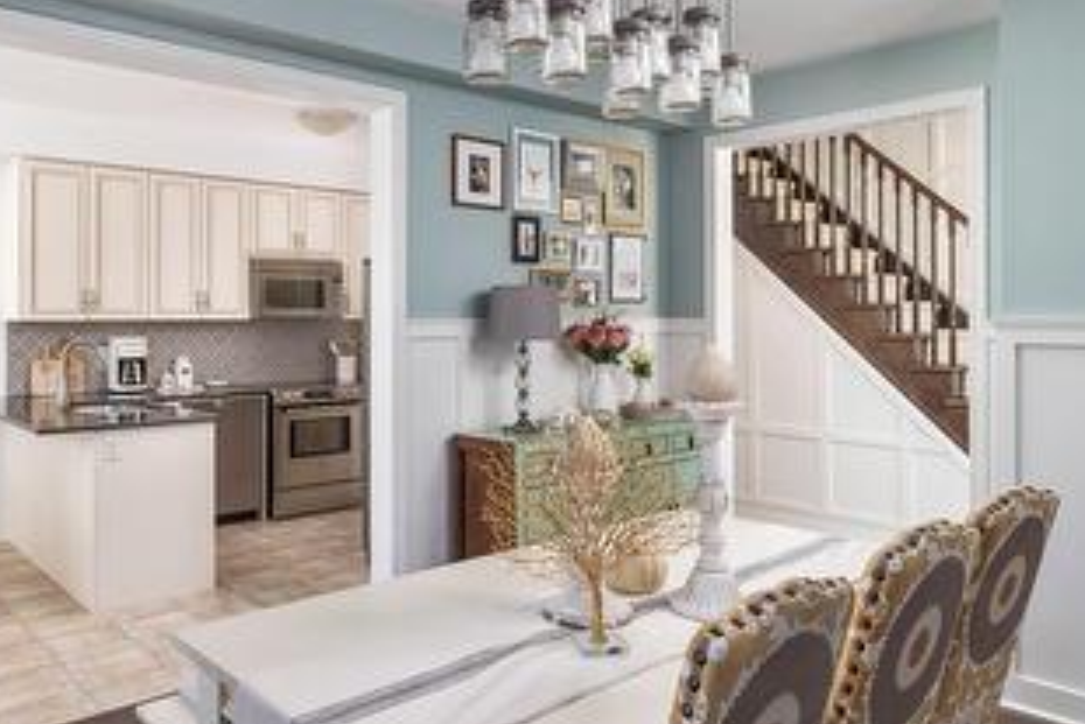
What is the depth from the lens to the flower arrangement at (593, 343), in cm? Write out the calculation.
Edge pixels: (562, 339), (632, 339)
Actual size across the line of sight ~ 33.1 cm
Size in the image = 632 - 562 = 70 px
Focal length ~ 880 px
Depth = focal length * actual size / size in the image = 880 * 33.1 / 70 = 416.1 cm
